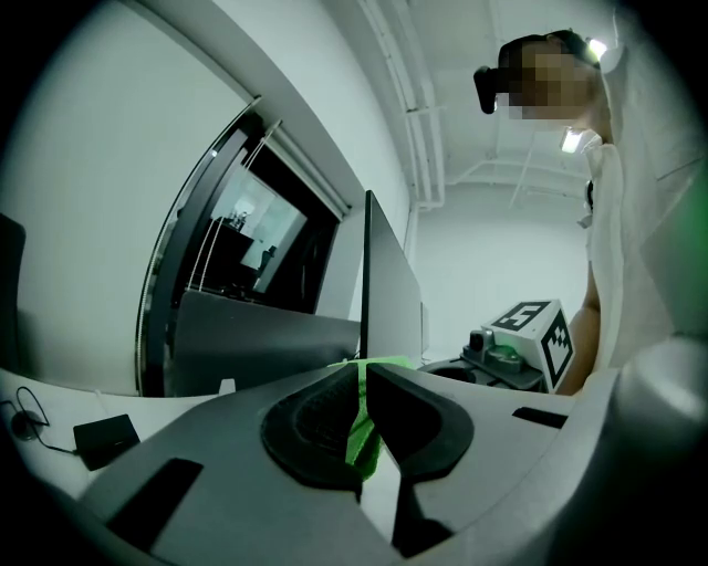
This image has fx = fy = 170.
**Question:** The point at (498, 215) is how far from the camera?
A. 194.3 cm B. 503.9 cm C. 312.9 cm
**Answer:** A

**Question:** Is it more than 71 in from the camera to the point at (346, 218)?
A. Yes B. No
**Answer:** B

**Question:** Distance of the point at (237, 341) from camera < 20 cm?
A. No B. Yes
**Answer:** A

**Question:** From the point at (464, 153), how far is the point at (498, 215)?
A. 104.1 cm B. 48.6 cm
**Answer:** A

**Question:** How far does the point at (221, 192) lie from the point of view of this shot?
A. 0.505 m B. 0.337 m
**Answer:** A

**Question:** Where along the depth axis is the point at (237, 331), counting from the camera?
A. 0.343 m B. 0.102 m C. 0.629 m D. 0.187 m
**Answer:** A

